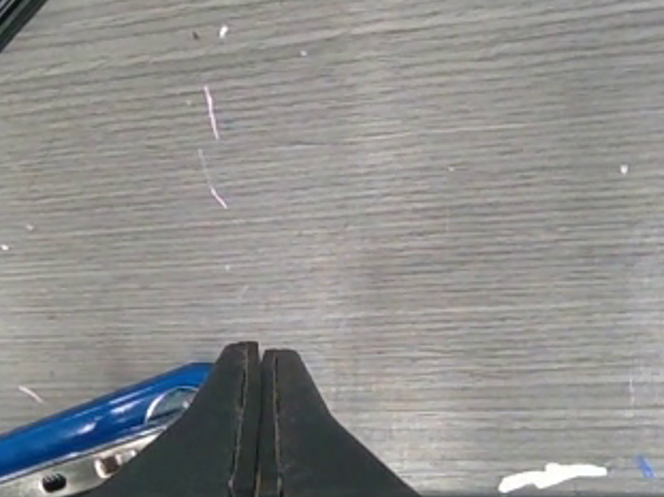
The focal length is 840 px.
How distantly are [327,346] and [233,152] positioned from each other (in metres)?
0.067

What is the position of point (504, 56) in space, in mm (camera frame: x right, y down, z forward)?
(49, -55, 246)

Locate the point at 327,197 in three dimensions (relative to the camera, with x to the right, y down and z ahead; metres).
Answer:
(-0.002, -0.016, 0.258)

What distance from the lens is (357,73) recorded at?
0.253 meters

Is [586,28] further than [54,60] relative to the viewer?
No

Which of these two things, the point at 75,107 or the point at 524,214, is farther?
the point at 75,107

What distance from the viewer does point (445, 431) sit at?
0.843 feet

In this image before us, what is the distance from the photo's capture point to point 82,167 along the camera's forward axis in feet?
0.887

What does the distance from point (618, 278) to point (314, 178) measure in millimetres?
93

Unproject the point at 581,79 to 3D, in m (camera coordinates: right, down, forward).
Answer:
(0.070, -0.048, 0.243)

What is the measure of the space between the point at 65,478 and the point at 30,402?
0.037 metres

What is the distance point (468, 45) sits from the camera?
247mm

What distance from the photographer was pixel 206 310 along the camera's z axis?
0.267 metres

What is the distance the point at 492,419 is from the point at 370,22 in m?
0.124

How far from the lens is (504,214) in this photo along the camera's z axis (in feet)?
0.818

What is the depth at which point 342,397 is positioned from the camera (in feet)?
0.858

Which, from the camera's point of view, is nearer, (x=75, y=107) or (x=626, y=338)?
(x=626, y=338)

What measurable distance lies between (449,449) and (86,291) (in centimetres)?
12.7

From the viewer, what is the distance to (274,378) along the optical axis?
12.3 cm

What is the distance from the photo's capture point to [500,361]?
0.829 ft

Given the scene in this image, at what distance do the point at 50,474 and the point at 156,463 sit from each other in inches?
7.45
